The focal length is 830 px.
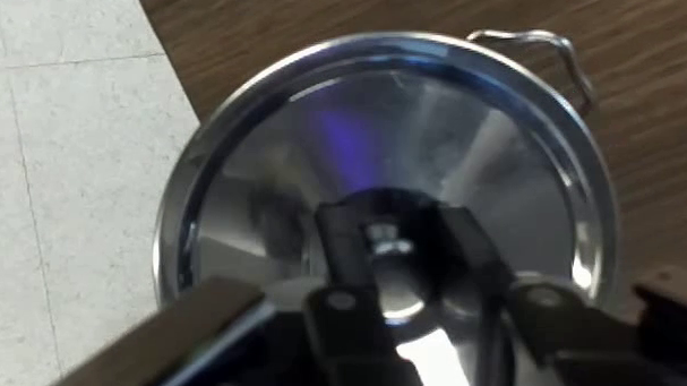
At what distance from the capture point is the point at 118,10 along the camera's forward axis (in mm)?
891

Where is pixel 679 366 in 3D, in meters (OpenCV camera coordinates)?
(0.047, 0.024, 0.123)

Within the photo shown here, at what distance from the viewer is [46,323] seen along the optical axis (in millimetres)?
1013

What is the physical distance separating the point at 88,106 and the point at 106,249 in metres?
0.178

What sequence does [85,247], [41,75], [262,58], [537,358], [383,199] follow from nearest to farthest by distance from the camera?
[537,358] → [383,199] → [262,58] → [41,75] → [85,247]

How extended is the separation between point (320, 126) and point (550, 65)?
75mm

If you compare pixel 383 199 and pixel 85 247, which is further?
pixel 85 247

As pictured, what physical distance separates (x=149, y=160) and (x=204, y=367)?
2.857 ft

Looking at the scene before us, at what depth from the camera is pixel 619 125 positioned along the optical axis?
0.229m

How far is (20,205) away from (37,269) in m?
0.085

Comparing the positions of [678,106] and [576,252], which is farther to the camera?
[678,106]

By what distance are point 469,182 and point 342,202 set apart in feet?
0.092

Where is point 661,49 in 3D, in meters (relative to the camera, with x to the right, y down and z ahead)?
(0.082, -0.037, 0.224)

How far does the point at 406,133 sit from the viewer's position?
0.180 m

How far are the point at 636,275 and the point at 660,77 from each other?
5.6cm

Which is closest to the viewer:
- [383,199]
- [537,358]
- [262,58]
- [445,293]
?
[537,358]

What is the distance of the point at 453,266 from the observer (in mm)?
152

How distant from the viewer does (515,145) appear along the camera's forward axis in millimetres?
182

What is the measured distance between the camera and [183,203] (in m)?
0.178

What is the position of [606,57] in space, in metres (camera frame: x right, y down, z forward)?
(0.068, -0.036, 0.223)

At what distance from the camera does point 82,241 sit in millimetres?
979

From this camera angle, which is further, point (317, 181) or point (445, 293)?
point (317, 181)

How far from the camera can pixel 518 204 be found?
7.23 inches
